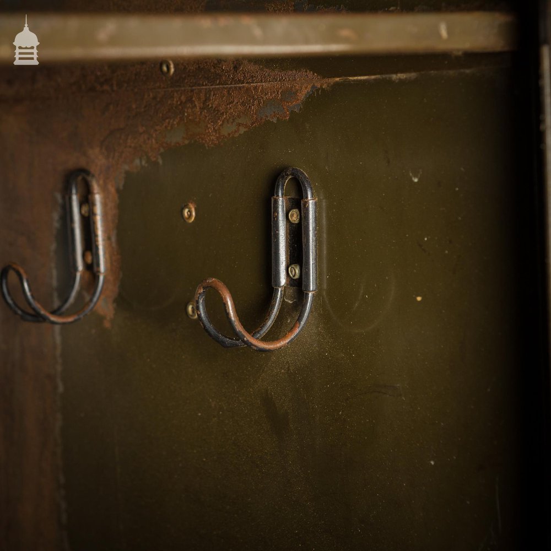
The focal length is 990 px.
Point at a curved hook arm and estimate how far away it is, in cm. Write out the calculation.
Location: (238, 324)
Endpoints: (197, 306), (300, 331)
Size in pixels = sqrt((300 - 197)**2 + (331 - 306)**2) = 106 px
True size ~ 4.8 cm
Depth = focal length * true size / size in pixels = 990 * 4.8 / 106 = 44.8 cm
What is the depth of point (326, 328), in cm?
46.4
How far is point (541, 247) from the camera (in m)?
0.388
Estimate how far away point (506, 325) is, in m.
0.406
